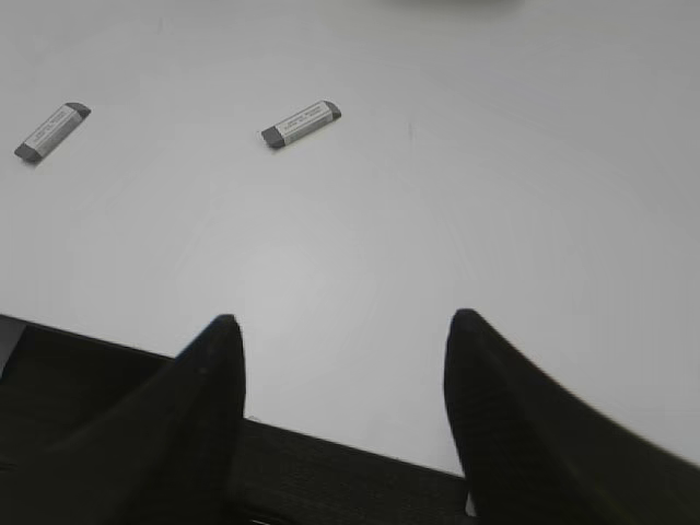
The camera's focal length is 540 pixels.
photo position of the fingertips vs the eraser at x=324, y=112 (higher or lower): lower
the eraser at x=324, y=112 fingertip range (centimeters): 32
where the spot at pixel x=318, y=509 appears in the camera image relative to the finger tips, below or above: below
